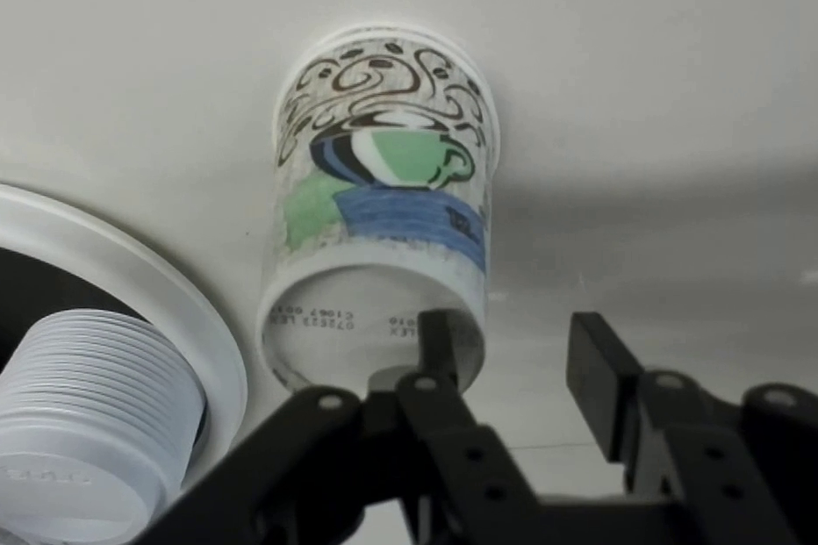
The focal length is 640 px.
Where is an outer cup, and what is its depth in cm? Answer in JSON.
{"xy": [386, 116], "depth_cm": 19.3}
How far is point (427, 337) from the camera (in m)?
0.150
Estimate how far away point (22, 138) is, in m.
0.273
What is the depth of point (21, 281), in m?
0.285
